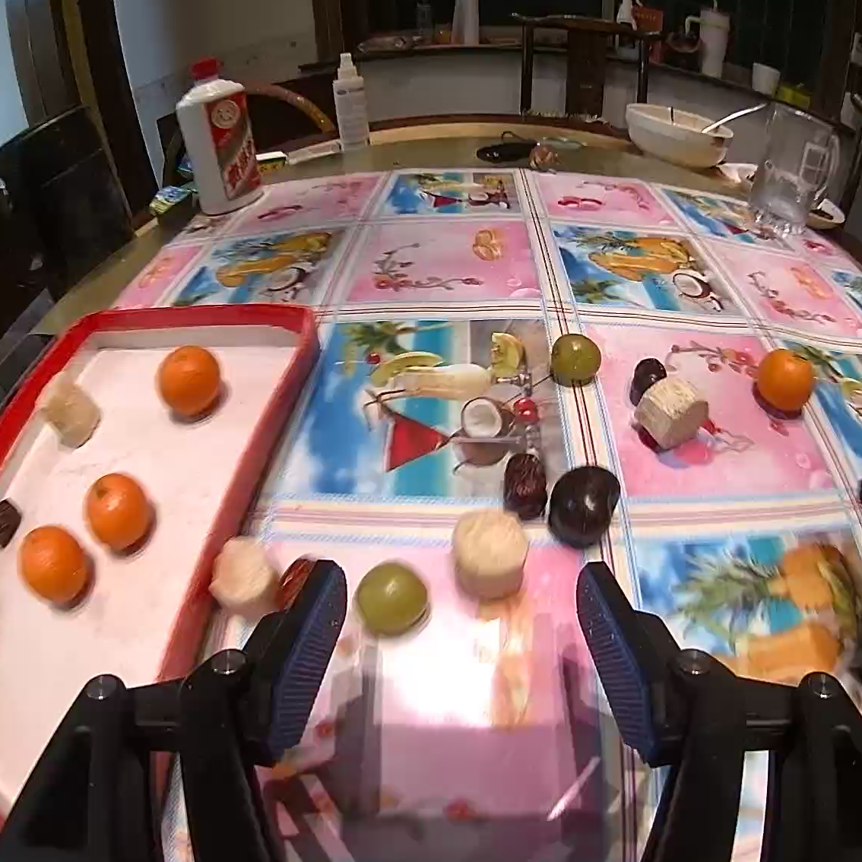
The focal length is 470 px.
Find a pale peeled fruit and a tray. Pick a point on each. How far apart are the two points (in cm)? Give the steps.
Pale peeled fruit: at (489, 538), depth ≈ 15.2 cm
Tray: at (134, 624), depth ≈ 15.0 cm
Offset across the image ≈ 15.2 cm
Depth offset = 15.2 − 15.0 = 0.2 cm
Straight-line distance = √(offset across the image² + depth offset²) = √(15.2² + 0.2²) = 15.2 cm
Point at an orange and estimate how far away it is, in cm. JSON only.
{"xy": [118, 508], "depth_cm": 15.8}
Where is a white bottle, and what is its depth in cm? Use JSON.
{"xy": [215, 123], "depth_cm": 34.2}
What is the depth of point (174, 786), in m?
0.113
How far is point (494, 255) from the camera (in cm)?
32.2
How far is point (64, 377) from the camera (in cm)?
19.3
